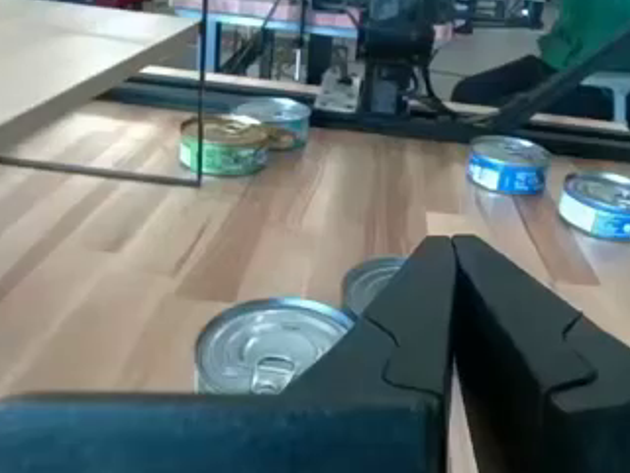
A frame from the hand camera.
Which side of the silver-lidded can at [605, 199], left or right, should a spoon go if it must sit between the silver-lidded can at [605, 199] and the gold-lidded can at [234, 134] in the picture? left
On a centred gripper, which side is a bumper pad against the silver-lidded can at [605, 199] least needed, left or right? left
